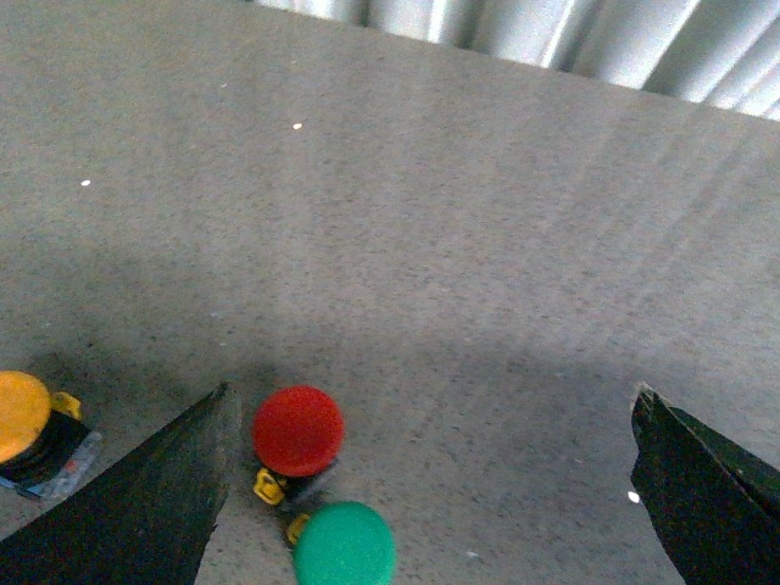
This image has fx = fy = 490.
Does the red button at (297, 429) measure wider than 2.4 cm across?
Yes
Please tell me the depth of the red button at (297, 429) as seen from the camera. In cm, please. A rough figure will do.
20
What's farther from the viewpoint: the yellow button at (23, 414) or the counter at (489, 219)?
counter
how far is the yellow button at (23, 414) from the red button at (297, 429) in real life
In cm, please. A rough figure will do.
10
